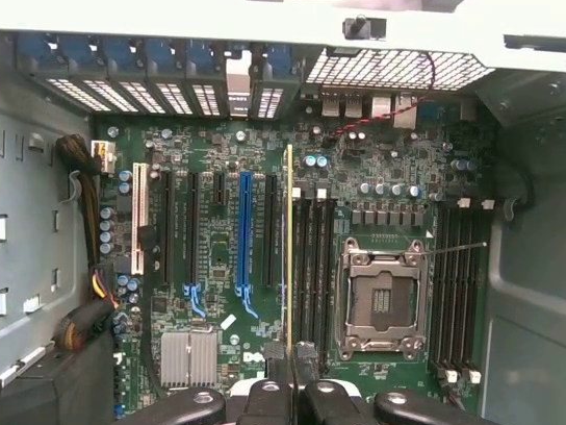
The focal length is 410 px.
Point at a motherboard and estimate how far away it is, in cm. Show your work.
Location: (358, 224)
Opposite edges: (103, 261), (485, 255)
Apparent size = sqrt((485 - 103)^2 + (261 - 255)^2) = 382 px
Physical size ≈ 31.8 cm
Depth = focal length * physical size / apparent size = 410 * 31.8 / 382 = 34.1 cm
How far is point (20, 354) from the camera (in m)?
0.226
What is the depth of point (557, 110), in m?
0.240
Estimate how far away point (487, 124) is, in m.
0.341
